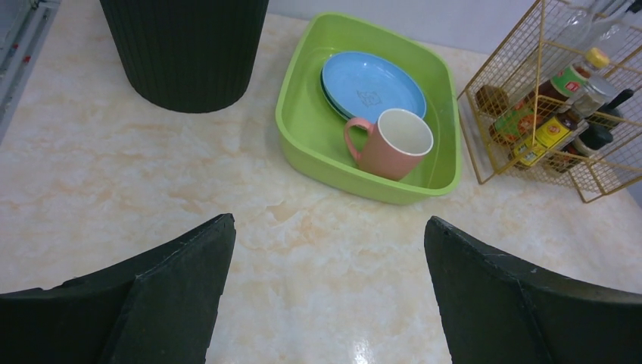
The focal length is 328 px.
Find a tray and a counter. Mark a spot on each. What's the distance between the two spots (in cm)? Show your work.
Tray: pixel (363, 193), depth ≈ 46.4 cm
Counter: pixel (325, 250), depth ≈ 42.7 cm
Offset in the image plane ≈ 9.1 cm
Depth offset = 46.4 − 42.7 = 3.7 cm
Distance = √(offset in the image plane² + depth offset²) = √(9.1² + 3.7²) = 9.8 cm
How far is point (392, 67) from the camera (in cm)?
64.0
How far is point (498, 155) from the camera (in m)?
0.60
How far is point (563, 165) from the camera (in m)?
0.57
